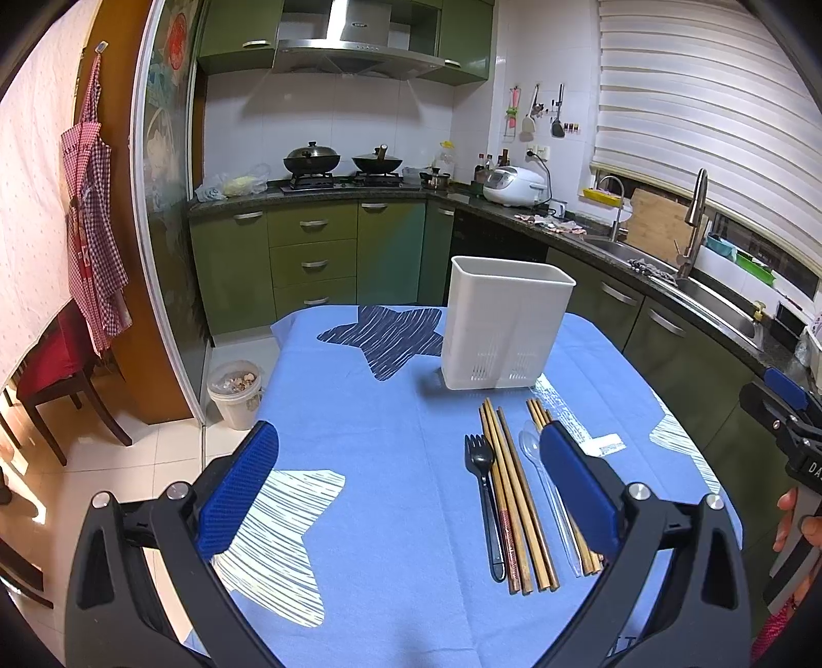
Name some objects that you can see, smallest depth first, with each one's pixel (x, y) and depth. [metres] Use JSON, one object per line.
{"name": "wooden chopstick", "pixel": [527, 584], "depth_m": 0.185}
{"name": "wooden chopstick", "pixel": [547, 577], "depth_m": 0.187}
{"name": "wooden chopstick", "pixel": [591, 563], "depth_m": 0.192}
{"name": "wooden chopstick", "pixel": [509, 554], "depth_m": 0.213}
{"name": "black plastic fork", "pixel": [479, 453], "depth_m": 0.303}
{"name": "clear plastic spoon", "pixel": [528, 442], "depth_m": 0.329}
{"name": "white trash bin", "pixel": [504, 317], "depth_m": 0.343}
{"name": "wooden cutting board", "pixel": [653, 226], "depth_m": 1.000}
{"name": "white trash bin", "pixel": [235, 387], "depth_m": 1.150}
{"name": "white rice cooker", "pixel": [507, 186], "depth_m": 1.374}
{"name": "black wok", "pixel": [312, 159], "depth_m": 1.415}
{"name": "black wok", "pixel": [378, 162], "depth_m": 1.585}

